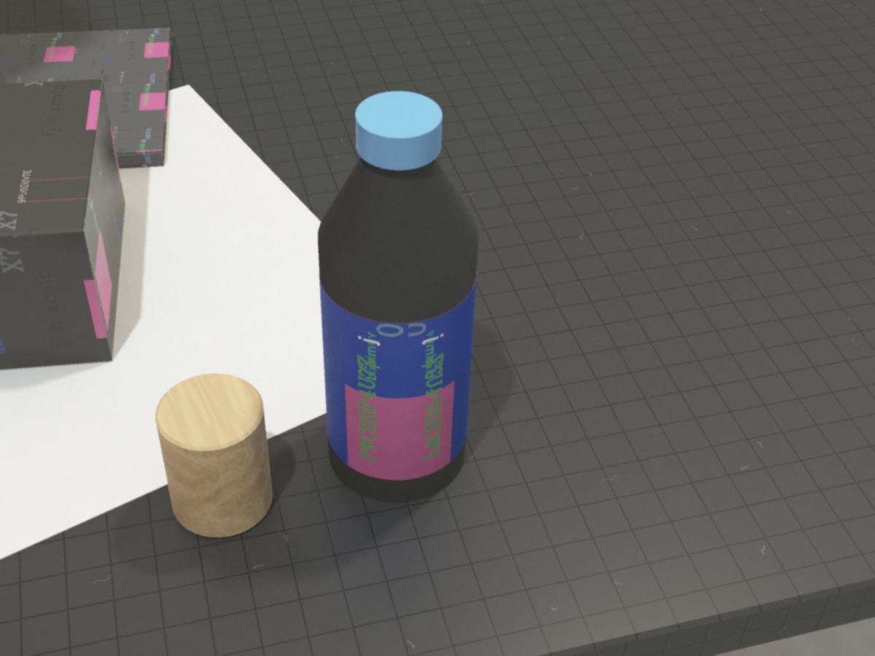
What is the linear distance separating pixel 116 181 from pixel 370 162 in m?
0.26

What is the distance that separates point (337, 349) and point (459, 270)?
61mm

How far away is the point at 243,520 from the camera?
0.49 metres

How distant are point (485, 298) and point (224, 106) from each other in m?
0.23

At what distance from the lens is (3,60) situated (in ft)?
2.45

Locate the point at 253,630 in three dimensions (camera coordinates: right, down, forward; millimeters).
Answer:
(-71, 116, 460)

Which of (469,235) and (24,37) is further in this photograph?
(24,37)

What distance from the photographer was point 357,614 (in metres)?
0.47

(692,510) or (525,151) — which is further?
(525,151)

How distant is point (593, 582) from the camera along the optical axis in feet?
1.58

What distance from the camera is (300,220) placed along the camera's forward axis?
25.62 inches

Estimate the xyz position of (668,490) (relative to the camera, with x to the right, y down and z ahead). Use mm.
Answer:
(100, 71, 517)

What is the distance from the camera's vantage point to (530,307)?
604mm

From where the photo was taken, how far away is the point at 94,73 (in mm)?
739

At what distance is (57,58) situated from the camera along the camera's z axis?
75.1cm

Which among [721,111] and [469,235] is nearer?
[469,235]

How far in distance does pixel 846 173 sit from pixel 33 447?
47.4 cm
